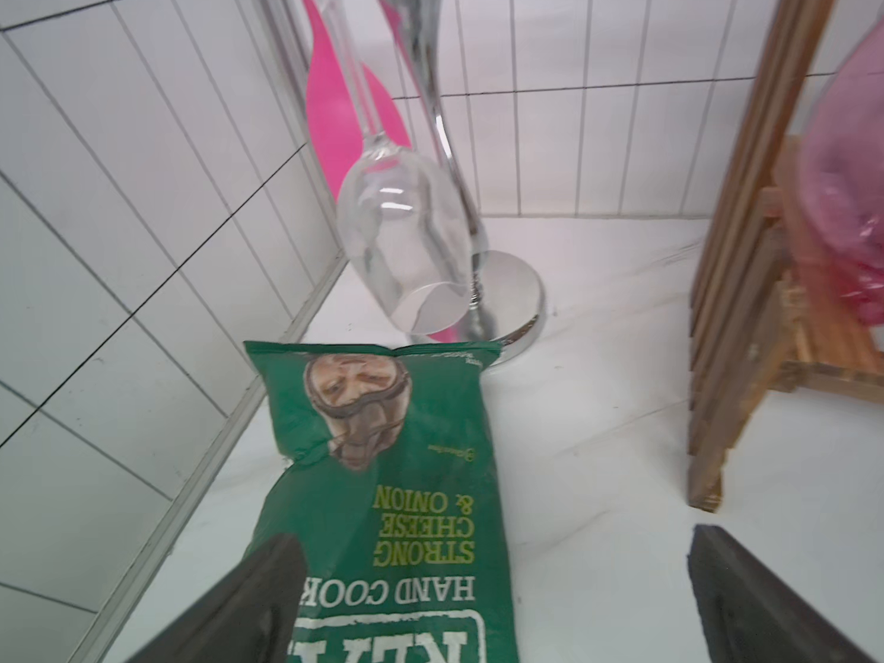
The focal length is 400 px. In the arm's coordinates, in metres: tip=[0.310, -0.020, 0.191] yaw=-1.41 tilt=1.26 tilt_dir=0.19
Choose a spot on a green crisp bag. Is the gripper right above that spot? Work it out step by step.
Green crisp bag: at (385, 492)
Going straight down, the gripper lands at: (500, 660)
Offset right in the image ≈ -0.064 m
Offset up in the image ≈ 0.069 m
Image right, in the arm's axes = (cos(yaw), sin(yaw)) = (cos(-1.41), sin(-1.41)) = (0.160, -0.987)
Image up, in the arm's axes = (-sin(yaw), cos(yaw)) = (0.987, 0.160)
Move = offset right × image right + offset up × image up = -0.064 × (0.160, -0.987) + 0.069 × (0.987, 0.160) = (0.058, 0.074) m
Goal = tip + move = (0.310, -0.020) + (0.058, 0.074) = (0.368, 0.054) m
Length of the move = √(0.058² + 0.074²) = 0.094 m
Lined up (within 0.02 m)? 0.094 ≥ 0.02, so no
